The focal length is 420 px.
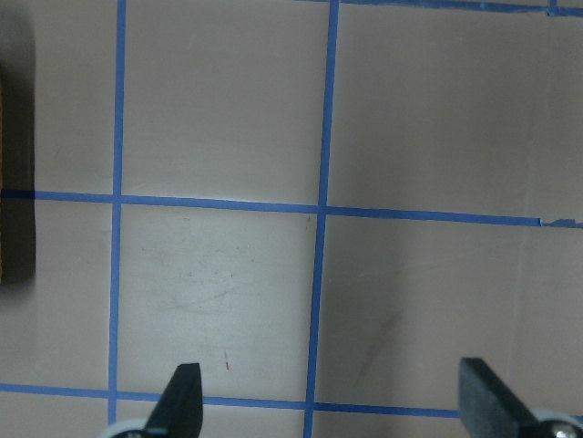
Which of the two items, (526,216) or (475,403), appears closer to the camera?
(475,403)

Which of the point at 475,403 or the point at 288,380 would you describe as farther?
the point at 288,380

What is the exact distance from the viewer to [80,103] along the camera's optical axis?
484 mm

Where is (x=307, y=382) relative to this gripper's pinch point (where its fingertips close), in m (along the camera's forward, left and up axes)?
(0.351, -0.003, -0.141)

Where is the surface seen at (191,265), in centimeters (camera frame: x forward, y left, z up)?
(50.0, 12.3, -5.7)

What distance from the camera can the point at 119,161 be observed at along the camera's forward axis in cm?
49.0

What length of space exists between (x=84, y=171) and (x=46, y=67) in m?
0.125

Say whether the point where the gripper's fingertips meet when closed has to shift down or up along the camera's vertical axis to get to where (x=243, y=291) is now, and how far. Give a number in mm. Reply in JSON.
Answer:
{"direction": "down", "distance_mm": 29}

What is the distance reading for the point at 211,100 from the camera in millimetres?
483

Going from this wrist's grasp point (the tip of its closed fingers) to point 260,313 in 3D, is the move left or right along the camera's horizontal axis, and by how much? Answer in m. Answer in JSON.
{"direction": "left", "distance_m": 0.054}

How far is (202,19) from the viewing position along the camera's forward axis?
18.67 inches

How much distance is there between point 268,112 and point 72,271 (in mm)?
299

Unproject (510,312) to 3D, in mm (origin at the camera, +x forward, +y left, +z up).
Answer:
(500, -256, -112)

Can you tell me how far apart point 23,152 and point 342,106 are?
0.374m

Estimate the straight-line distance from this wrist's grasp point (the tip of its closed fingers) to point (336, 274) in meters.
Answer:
0.341

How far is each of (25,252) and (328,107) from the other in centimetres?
39.6

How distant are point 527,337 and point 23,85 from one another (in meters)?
0.661

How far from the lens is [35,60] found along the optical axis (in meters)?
0.480

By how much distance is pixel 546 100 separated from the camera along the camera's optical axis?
1.568ft

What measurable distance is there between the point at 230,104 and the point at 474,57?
0.920 feet

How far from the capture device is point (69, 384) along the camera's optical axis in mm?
515

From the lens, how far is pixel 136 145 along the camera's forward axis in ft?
1.601

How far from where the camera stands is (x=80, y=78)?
1.580ft

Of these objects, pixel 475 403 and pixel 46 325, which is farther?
pixel 46 325

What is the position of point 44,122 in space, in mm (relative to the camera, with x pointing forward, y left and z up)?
(487, 291, 110)
